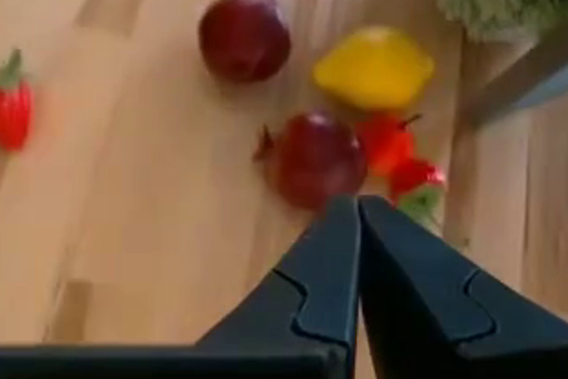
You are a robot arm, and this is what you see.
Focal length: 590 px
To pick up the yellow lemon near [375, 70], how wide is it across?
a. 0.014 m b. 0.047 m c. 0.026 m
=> b
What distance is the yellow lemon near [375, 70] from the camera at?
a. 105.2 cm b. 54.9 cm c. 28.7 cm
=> c
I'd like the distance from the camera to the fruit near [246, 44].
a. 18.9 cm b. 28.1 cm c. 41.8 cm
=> b
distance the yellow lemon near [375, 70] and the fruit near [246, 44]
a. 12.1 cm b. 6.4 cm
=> b
